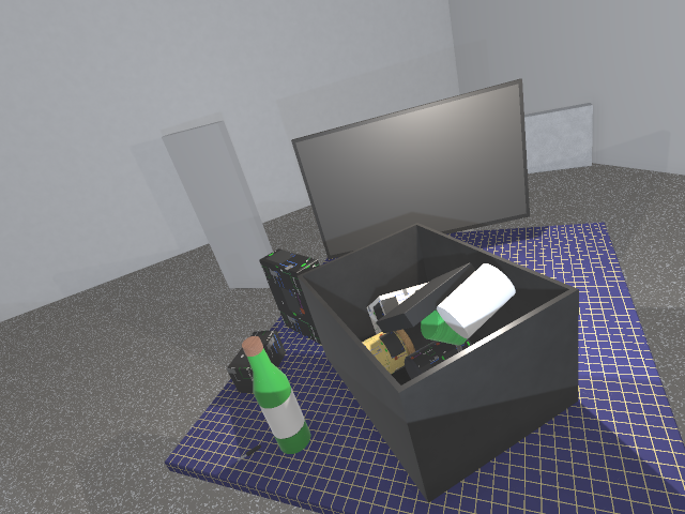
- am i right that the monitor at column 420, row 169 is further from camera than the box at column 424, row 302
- yes
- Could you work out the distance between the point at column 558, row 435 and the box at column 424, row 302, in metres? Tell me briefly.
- approx 0.283 metres
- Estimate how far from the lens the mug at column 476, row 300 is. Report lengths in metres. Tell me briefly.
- Looks like 0.596 metres.
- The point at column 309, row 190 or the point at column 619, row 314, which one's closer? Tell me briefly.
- The nearer one is the point at column 619, row 314.
